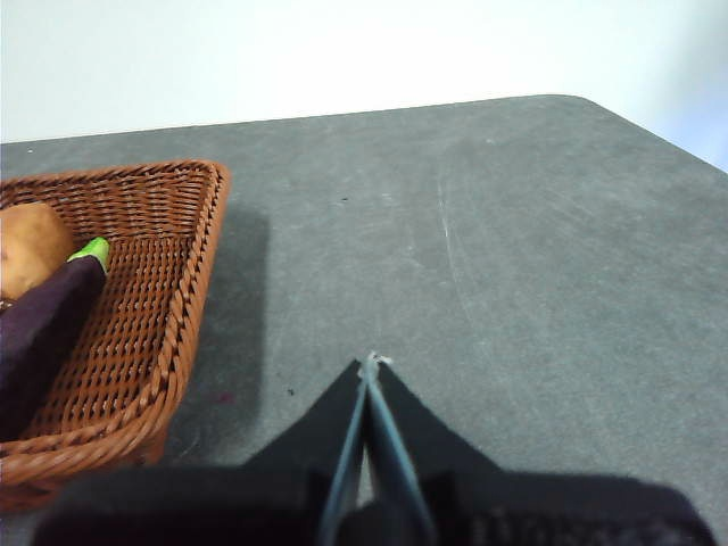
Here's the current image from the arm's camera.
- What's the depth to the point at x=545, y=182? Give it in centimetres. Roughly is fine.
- 51 cm
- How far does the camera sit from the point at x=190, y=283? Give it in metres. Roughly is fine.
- 0.25 m
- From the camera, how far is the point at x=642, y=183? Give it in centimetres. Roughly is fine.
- 50 cm
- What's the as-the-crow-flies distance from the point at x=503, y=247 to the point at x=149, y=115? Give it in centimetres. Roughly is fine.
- 52 cm
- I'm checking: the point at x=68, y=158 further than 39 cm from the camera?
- Yes
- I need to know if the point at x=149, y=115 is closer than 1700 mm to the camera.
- Yes
